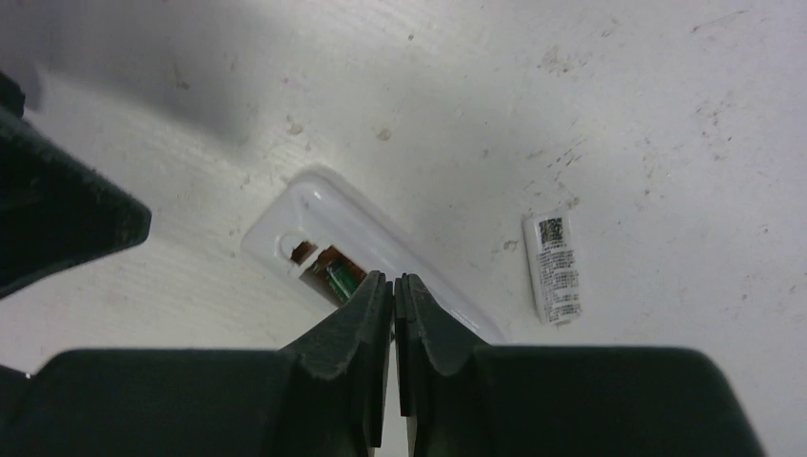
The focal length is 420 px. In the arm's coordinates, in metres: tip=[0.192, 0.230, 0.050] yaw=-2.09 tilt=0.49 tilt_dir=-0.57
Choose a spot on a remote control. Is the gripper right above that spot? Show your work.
Remote control: pixel (309, 221)
Where the gripper would land: (390, 232)
Gap right in the image ≈ -0.035 m
Gap up in the image ≈ 0.005 m
Image right, in the arm's axes = (cos(yaw), sin(yaw)) = (cos(-2.09), sin(-2.09)) = (-0.496, -0.868)
Image up, in the arm's axes = (-sin(yaw), cos(yaw)) = (0.868, -0.496)
Move = gap right * image right + gap up * image up = -0.035 * (-0.496, -0.868) + 0.005 * (0.868, -0.496) = (0.022, 0.028) m
Goal = tip + move = (0.192, 0.230) + (0.022, 0.028) = (0.214, 0.258) m
Distance to move = sqrt(0.022^2 + 0.028^2) = 0.036 m
Lined up (within 0.02 m)? 0.036 >= 0.02, so no
